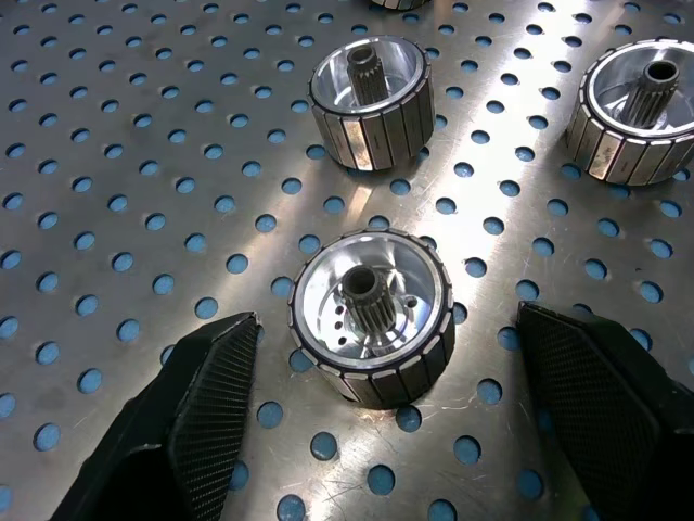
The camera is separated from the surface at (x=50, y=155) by 146mm.
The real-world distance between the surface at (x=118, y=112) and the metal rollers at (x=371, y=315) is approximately 129mm.
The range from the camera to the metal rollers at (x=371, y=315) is 87mm.
